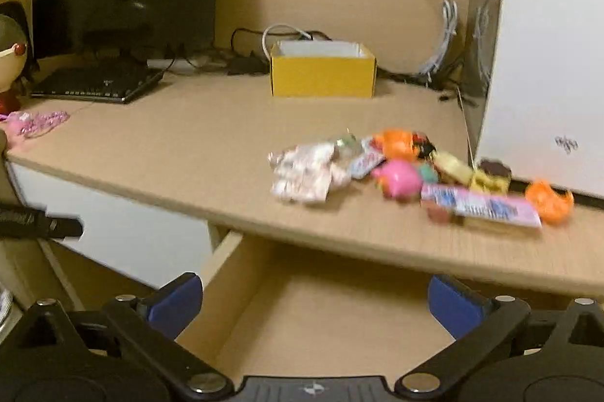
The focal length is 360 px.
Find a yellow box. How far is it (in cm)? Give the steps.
Pixel: (322, 77)
Edges: (270, 68), (376, 69)
Apparent size = √((376 − 270)² + (69 − 68)²) = 106 px
Real size ≈ 19.2 cm
Distance = focal length × real size ÷ apparent size = 360 × 19.2 ÷ 106 = 65.2 cm
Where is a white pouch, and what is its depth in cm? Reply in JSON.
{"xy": [305, 174], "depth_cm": 35.5}
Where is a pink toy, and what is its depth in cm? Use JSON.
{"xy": [400, 179], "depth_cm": 34.8}
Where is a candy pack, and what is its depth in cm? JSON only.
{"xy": [480, 205], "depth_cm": 31.6}
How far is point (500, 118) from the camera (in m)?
0.34
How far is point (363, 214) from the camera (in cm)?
34.6
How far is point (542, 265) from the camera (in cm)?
27.9
